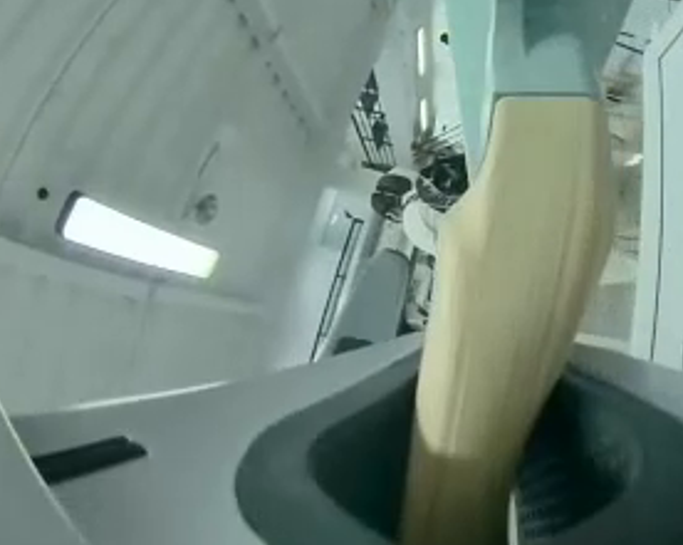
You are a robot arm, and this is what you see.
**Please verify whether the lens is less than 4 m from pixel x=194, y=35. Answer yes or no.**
yes

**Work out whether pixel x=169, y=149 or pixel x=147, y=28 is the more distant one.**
pixel x=169, y=149

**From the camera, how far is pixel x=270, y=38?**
~2.7 m

